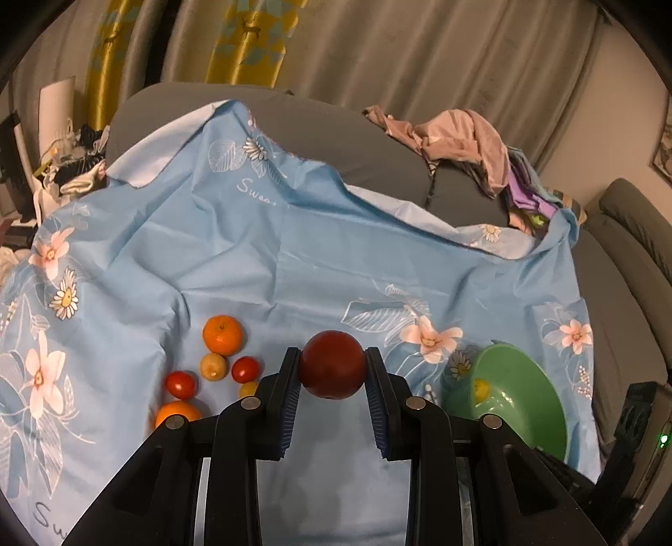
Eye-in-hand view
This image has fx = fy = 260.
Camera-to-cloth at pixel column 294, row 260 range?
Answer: around 14.3 inches
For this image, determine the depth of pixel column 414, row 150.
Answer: around 20.2 inches
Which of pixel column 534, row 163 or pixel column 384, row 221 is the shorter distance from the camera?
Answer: pixel column 384, row 221
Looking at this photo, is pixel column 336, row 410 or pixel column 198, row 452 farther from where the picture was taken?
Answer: pixel column 336, row 410
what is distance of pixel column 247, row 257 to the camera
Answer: around 12.0 inches
